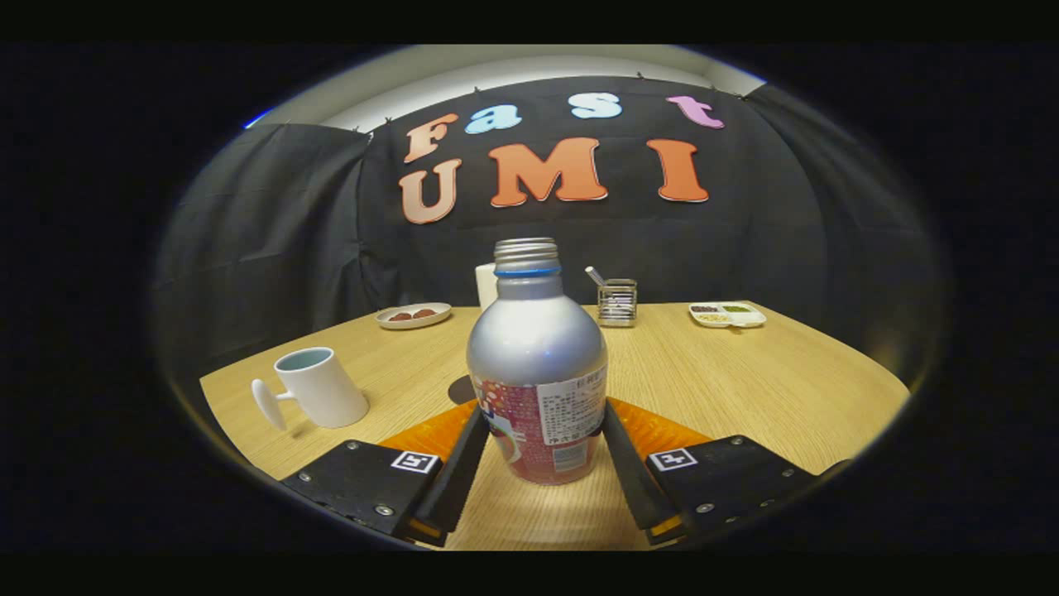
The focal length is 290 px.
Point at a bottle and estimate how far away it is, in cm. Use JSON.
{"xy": [538, 372], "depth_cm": 9.7}
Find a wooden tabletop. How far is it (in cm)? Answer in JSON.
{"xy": [745, 381], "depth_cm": 21.6}
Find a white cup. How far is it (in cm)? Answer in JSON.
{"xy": [318, 386], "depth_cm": 15.4}
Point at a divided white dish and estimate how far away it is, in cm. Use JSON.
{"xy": [728, 314], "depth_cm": 40.8}
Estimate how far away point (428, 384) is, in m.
0.269
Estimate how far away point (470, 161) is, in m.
0.697
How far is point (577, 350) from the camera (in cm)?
10.2
